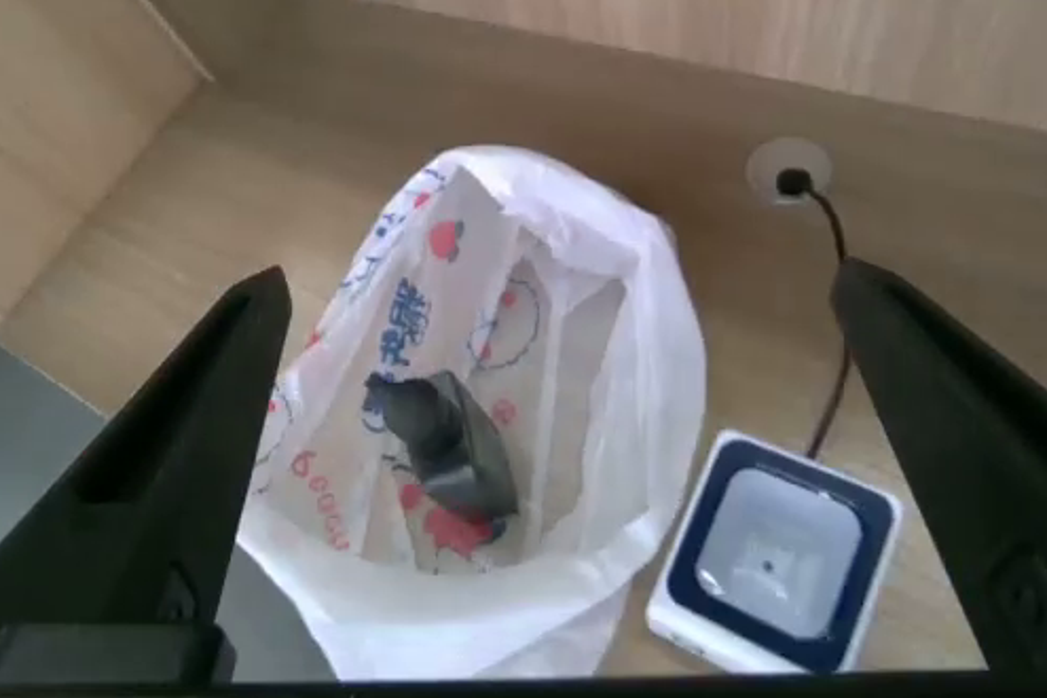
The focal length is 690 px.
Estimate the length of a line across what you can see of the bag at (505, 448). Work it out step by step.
Real span: about 23.2 cm
Endpoints: (306, 346), (666, 531)
Span in the image = sqrt((666 - 306)^2 + (531 - 346)^2) = 405 px
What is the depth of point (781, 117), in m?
0.527
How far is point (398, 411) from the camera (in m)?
0.339
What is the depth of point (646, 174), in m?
0.533
